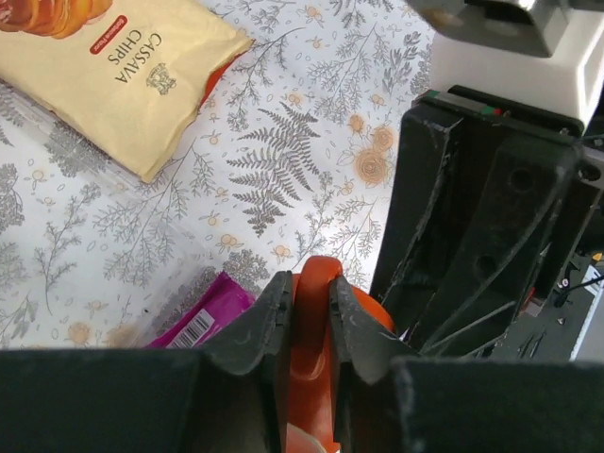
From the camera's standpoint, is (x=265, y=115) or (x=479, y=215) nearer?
(x=479, y=215)

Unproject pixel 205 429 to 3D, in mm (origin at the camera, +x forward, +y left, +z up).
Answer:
(43, 10, -22)

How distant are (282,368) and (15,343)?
0.387 m

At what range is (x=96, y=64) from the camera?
0.394 metres

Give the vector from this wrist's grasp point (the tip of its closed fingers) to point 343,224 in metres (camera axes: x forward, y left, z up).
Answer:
(0.330, -0.047, 0.023)

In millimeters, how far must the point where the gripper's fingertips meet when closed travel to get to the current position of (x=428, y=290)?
63

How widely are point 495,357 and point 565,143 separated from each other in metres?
0.464

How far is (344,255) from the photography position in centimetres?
47.5

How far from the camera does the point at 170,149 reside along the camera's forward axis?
41.7cm

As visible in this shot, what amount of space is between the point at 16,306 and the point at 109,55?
0.252 metres

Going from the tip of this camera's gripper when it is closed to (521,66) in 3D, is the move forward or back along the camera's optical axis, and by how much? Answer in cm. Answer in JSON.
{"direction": "back", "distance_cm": 2.0}

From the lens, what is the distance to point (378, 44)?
521 millimetres

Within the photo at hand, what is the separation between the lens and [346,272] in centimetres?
47.3

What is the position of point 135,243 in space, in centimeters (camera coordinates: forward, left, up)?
(41.2, 16.7, -1.8)

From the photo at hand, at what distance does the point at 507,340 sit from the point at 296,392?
1.569 feet

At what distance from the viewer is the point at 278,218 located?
0.457 metres

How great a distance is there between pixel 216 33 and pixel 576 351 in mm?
622

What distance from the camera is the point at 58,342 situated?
383mm

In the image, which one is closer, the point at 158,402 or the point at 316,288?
the point at 158,402

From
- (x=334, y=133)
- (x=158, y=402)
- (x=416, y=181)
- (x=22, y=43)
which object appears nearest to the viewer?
(x=158, y=402)

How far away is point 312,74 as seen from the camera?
1.606ft

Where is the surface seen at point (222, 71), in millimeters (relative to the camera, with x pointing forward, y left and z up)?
(446, 86, 169)

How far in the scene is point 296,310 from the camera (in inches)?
5.29

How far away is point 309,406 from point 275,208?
336mm

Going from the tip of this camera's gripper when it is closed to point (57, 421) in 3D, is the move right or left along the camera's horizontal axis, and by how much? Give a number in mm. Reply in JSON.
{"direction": "left", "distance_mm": 22}

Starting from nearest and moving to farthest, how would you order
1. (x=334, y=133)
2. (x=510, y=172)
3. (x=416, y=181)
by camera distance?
(x=510, y=172) → (x=416, y=181) → (x=334, y=133)

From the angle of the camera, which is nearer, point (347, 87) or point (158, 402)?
point (158, 402)
